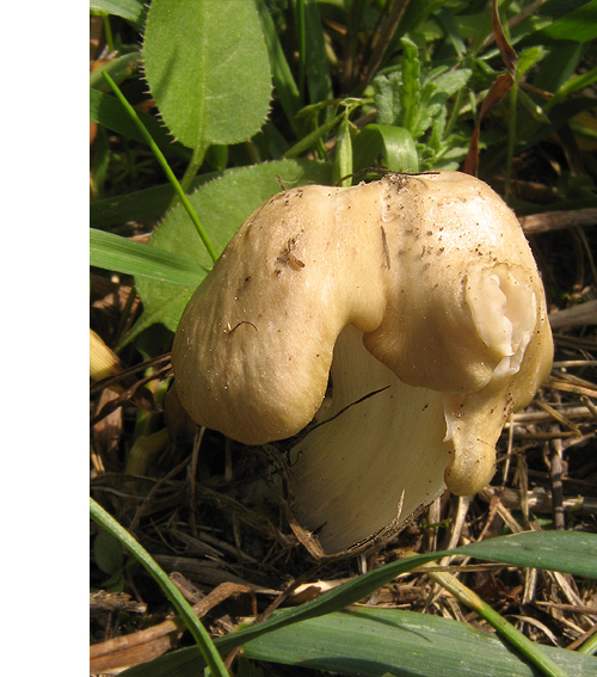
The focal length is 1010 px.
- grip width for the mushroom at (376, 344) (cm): 6.5
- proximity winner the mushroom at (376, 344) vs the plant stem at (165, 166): mushroom
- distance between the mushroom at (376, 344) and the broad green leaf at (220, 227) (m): 0.064
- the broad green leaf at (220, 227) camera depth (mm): 234
